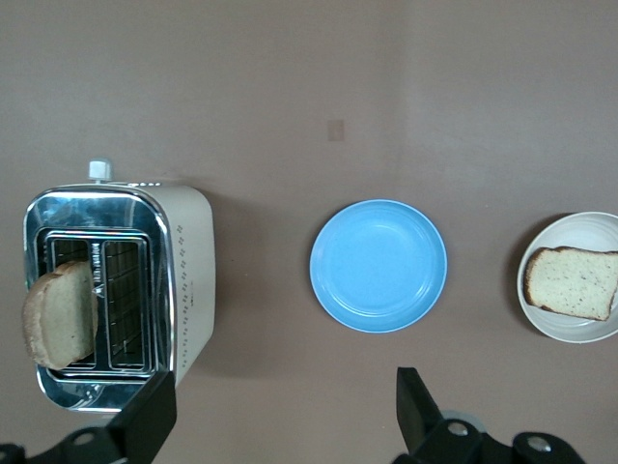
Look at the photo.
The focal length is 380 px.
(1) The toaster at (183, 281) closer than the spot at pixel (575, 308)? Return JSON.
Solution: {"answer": true}
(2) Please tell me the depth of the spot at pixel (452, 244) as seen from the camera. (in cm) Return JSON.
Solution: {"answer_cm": 55.9}
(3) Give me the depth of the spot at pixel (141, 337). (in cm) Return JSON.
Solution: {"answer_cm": 39.3}
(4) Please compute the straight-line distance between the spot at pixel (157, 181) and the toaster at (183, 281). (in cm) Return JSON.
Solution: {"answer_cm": 20.3}
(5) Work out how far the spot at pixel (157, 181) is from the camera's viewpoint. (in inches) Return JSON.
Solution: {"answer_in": 21.5}
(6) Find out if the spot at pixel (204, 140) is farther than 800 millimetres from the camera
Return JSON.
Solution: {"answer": false}
